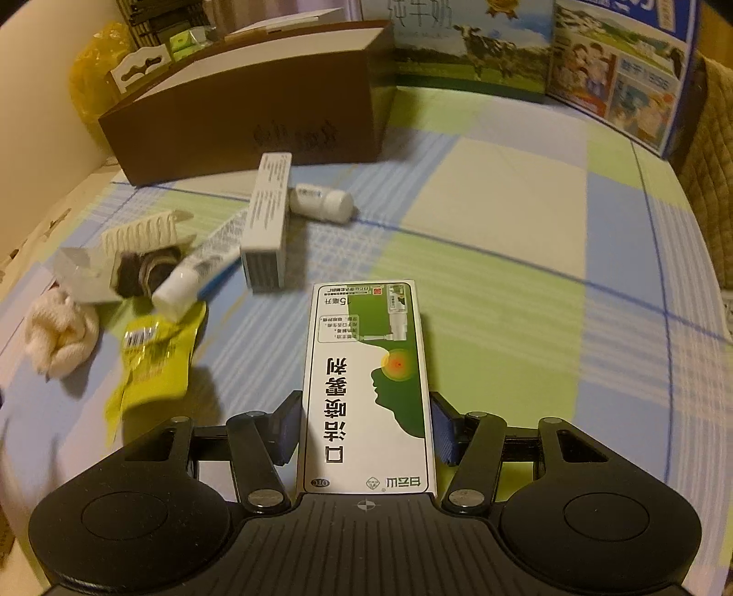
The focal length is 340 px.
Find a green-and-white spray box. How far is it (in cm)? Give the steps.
Pixel: (366, 389)
Edge pixels: (303, 388), (427, 387)
Size in pixels = √((427 - 303)² + (388 - 387)²) = 124 px
True size ≈ 4.8 cm
Distance from the camera = focal length · true size / size in pixels = 340 · 4.8 / 124 = 13.2 cm
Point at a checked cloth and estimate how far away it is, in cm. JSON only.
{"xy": [504, 220], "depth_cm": 25.3}
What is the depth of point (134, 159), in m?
0.326
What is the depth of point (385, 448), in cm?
11.5
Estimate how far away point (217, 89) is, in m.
0.252
